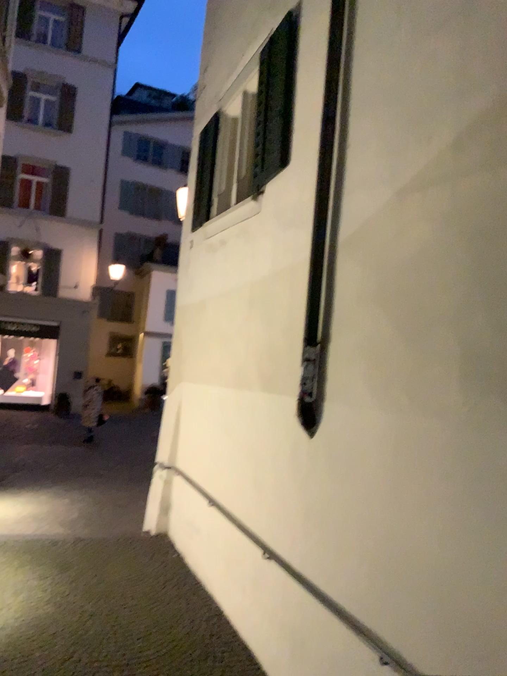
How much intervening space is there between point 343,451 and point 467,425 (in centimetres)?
103

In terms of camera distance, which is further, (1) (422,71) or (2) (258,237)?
(2) (258,237)

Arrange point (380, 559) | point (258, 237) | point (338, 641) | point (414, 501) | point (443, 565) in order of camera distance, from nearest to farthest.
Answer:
point (443, 565)
point (414, 501)
point (380, 559)
point (338, 641)
point (258, 237)

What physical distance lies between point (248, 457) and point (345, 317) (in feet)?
5.85

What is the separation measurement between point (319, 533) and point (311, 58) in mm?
3329

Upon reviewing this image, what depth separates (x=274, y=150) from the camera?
4660 mm

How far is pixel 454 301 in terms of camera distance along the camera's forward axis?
8.27ft

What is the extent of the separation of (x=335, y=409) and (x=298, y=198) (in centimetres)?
165

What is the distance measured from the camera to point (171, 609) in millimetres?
4910

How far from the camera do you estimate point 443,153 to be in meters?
2.66

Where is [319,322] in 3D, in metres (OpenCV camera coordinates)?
(0.43, -0.05, 3.57)

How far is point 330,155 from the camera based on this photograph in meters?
3.62

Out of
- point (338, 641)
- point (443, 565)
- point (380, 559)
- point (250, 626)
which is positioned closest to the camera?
point (443, 565)

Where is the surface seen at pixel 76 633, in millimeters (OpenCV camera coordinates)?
(-1375, 2370, 4402)

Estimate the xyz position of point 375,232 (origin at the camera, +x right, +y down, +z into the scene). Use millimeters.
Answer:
(694, -557, 3191)

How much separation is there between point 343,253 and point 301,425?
1149 millimetres

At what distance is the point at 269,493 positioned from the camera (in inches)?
165

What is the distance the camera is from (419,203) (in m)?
2.81

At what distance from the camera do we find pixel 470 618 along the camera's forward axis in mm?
2244

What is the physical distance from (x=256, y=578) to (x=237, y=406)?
1.42m

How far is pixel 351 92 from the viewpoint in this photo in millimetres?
3570

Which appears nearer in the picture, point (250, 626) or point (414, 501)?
point (414, 501)

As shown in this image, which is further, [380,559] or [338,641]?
[338,641]
